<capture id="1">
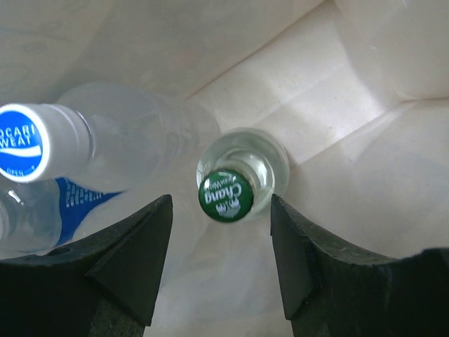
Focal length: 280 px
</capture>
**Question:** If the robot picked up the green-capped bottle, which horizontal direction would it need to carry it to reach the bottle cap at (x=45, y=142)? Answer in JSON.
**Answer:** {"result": "left"}

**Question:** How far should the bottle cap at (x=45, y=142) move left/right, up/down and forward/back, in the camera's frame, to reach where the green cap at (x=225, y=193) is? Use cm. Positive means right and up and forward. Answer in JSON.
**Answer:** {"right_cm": 6, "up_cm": -2, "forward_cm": 3}

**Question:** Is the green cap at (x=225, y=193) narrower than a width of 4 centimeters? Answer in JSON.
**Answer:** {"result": true}

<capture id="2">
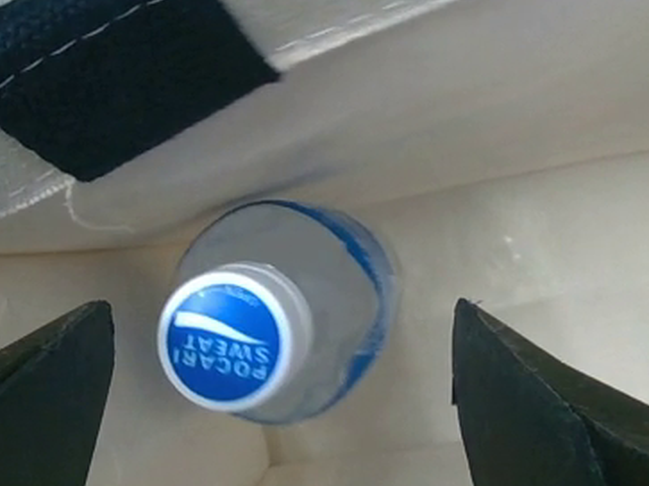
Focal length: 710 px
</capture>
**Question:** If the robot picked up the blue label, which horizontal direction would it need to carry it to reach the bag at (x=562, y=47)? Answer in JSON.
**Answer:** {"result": "right"}

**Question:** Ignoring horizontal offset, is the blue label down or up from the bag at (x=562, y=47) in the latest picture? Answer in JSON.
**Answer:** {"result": "down"}

